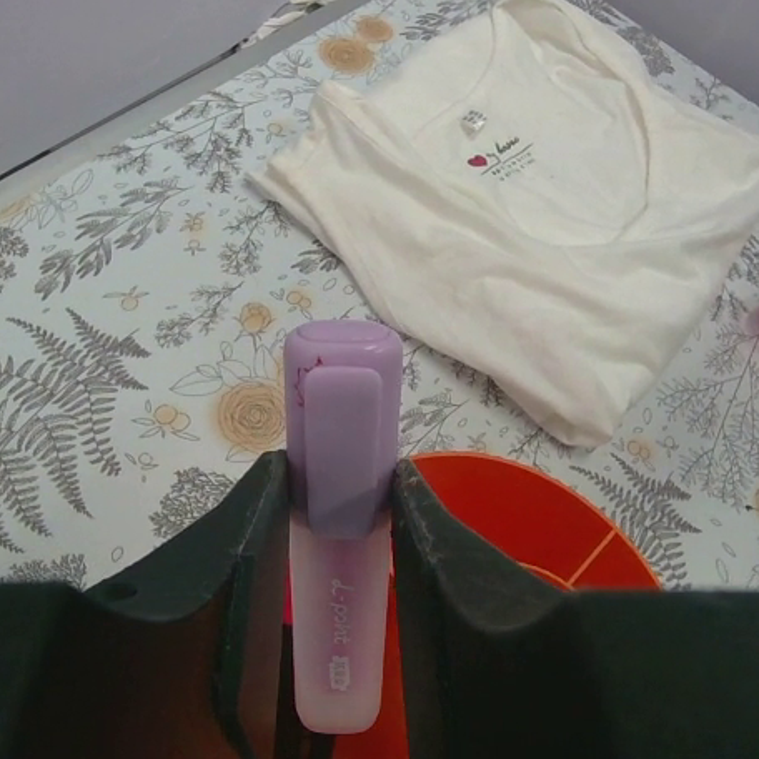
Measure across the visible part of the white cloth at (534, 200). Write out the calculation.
Actual size ≈ 24.5 cm
Endpoints: (374, 89), (699, 315)
Size in the image = √((699 − 374)² + (315 − 89)²) = 396 px
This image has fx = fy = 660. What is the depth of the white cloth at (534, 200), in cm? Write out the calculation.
Distance = focal length × actual size / size in the image = 660 × 24.5 / 396 = 40.8 cm
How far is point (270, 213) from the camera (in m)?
0.385
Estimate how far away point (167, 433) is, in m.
0.313
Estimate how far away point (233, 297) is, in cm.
35.5
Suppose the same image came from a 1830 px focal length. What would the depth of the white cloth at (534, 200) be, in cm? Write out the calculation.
Distance = focal length × actual size / size in the image = 1830 × 24.5 / 396 = 113.2 cm
